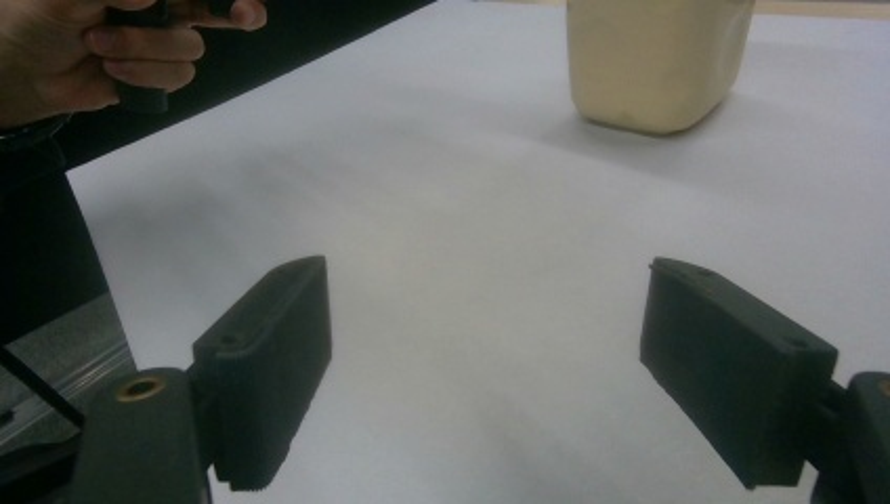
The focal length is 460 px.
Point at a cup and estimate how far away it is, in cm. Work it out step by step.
Position in the image: (658, 64)
Endpoints: (569, 67), (737, 67)
Apparent size = 737 - 569 = 168 px
Real size: about 9.6 cm
Distance from the camera = focal length * real size / apparent size = 460 * 9.6 / 168 = 26.3 cm
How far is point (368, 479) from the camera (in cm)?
16.0
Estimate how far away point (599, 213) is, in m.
0.238
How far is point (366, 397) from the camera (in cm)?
18.6
